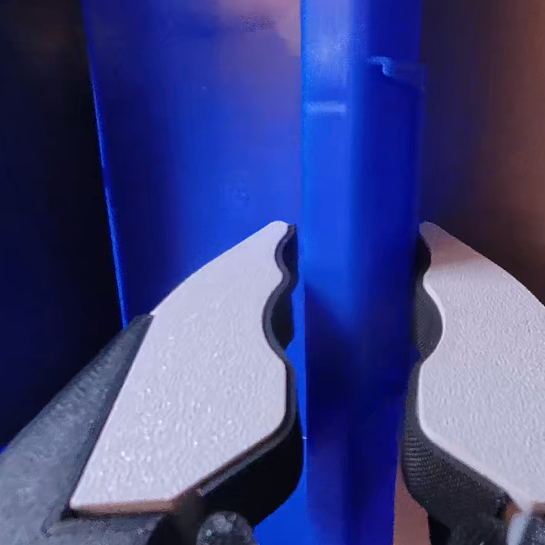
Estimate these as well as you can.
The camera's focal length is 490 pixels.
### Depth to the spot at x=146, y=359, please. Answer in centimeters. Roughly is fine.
Roughly 9cm.

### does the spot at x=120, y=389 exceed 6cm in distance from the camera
Yes.

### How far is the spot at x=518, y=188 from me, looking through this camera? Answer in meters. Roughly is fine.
Roughly 0.12m.

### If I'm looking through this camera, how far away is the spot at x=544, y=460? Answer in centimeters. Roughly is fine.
Roughly 6cm.

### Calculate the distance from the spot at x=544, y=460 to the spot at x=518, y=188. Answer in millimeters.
Roughly 81mm.

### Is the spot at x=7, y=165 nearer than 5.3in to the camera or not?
No.

